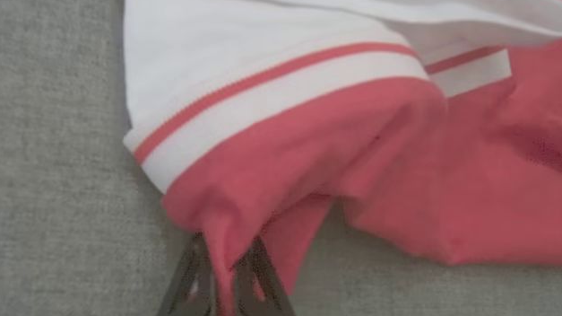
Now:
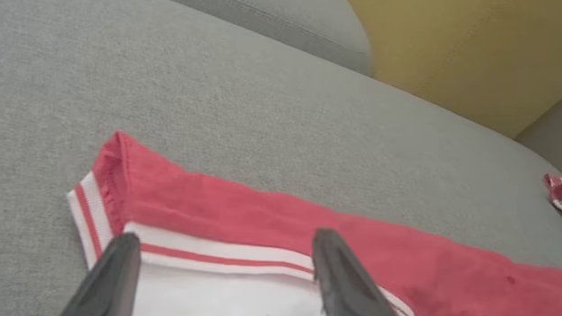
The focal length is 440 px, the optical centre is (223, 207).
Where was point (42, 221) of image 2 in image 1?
[63, 7]
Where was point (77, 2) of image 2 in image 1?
out of view
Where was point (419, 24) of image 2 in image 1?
out of view
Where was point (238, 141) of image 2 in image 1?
out of view
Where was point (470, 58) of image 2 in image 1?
out of view
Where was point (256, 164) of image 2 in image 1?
out of view
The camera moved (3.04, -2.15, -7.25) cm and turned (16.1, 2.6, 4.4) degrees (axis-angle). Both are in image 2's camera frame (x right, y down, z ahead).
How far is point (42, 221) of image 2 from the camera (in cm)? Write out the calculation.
In image 1: (63, 7)
Lens distortion: small
Without the rotation = (63, 7) rotated by (-16.1, -2.6, -4.4) degrees = (44, 153)
Disparity in y = 153 - 221 = -68 px
Pixels from centre = 153 - 207 = -54 px
Depth = (focal length * move down - pixels from centre * move ahead) / disparity = (440 * (-2.15) - (-54) * (-7.25)) / (-68) = (-946 - 391.5) / (-68) = -1337.5 / (-68) = 19.7 cm
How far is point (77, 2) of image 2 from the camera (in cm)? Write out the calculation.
In image 1: out of view, so can't triangulate
Estimated depth: about 31.6 cm
